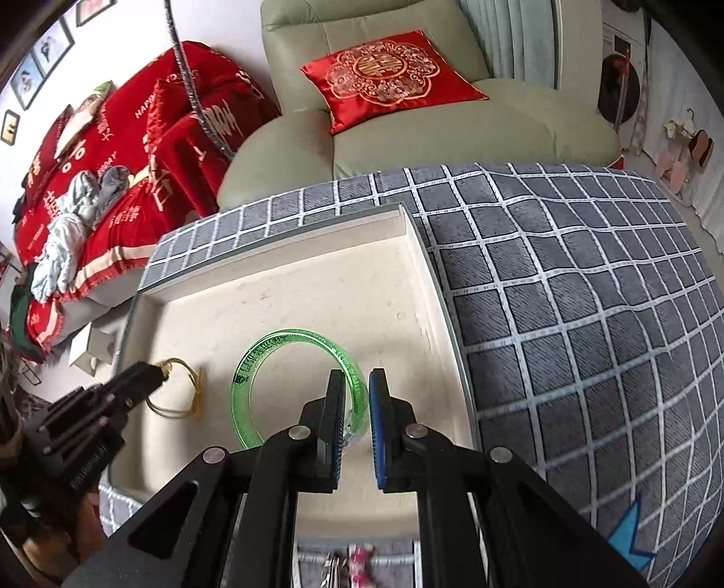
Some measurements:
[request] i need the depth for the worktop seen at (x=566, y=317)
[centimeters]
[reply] About 15.7cm
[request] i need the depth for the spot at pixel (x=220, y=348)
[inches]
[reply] About 8.4in
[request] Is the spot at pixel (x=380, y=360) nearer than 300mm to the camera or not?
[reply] Yes
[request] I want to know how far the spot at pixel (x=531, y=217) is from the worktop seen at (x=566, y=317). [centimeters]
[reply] About 9.9cm
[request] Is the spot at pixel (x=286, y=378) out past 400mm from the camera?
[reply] No
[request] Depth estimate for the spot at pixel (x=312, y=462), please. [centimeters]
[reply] About 6.8cm
